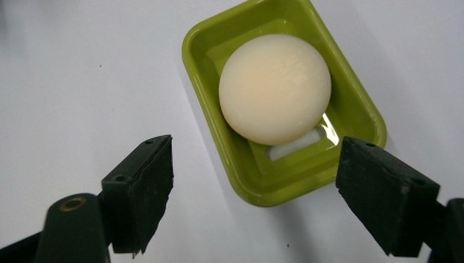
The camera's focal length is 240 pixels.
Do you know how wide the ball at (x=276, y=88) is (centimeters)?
6.6 cm
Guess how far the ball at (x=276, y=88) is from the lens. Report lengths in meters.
0.135 m
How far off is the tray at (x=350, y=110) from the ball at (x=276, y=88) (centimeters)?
5.3 cm
